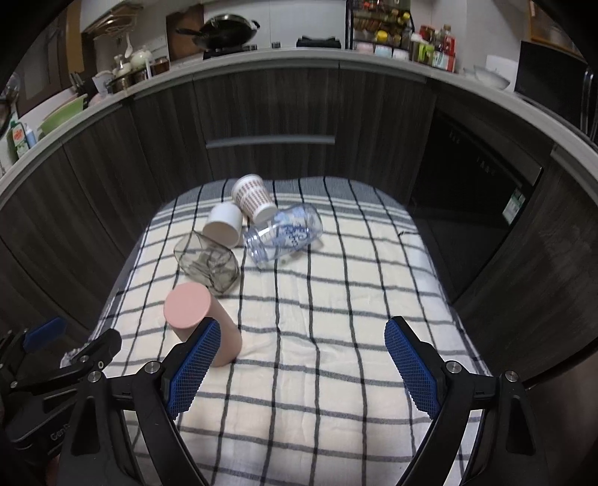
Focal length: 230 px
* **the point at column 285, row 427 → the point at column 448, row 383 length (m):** 0.238
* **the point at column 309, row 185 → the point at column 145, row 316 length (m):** 0.453
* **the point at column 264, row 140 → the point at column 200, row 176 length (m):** 0.409
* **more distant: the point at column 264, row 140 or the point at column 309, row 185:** point at column 264, row 140
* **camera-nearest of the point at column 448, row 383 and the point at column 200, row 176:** point at column 448, row 383
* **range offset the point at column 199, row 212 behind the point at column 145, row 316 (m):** 0.173
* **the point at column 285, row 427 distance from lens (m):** 0.221
